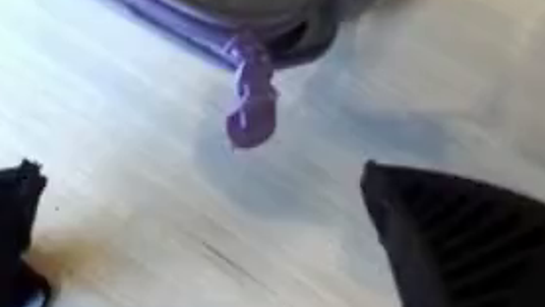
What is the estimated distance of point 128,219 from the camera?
0.34 meters

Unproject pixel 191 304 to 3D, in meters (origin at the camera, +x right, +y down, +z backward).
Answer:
(-0.039, 0.071, -0.341)

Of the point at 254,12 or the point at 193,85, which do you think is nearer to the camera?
the point at 254,12

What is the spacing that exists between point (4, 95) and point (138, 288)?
4.52 inches

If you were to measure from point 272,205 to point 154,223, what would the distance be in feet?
0.20

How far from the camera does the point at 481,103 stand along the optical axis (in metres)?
0.27

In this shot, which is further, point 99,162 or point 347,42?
point 99,162

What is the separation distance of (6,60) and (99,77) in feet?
0.17

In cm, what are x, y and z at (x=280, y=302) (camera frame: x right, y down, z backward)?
(0.3, 6.6, -32.4)

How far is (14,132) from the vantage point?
345 millimetres

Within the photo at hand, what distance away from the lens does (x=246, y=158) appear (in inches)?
12.05

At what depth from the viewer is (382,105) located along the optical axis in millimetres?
279

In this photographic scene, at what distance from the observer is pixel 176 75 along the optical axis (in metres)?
0.30

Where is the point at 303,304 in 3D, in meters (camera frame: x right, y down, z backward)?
(0.013, 0.066, -0.320)

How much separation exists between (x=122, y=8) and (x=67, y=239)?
0.597 feet

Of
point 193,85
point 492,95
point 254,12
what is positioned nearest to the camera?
point 254,12

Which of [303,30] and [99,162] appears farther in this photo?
[99,162]

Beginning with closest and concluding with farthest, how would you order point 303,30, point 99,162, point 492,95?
point 303,30
point 492,95
point 99,162

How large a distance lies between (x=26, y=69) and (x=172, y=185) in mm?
90

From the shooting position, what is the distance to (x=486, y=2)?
10.05 inches

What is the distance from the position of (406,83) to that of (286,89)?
47mm

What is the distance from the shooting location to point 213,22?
200 mm

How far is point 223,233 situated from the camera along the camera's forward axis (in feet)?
1.06
